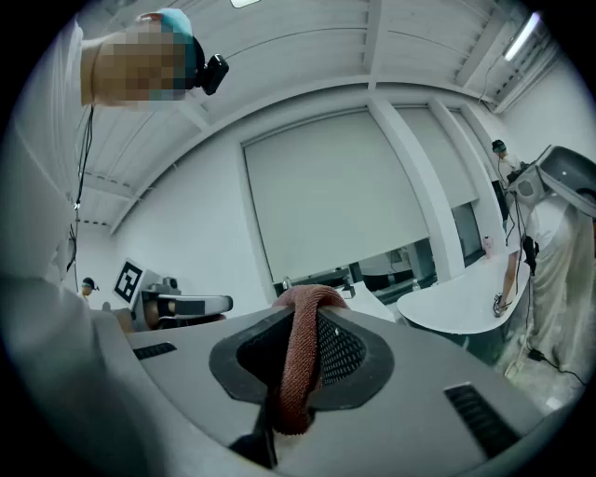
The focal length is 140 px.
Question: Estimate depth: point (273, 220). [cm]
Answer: 132.5 cm

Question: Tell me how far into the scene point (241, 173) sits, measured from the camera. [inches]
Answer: 51.6 in

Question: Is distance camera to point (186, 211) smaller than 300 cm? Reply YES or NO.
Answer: YES

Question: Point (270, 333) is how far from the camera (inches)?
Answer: 2.7 in

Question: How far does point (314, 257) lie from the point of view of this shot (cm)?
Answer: 121.9 cm

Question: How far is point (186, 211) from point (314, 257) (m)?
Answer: 1.514 m

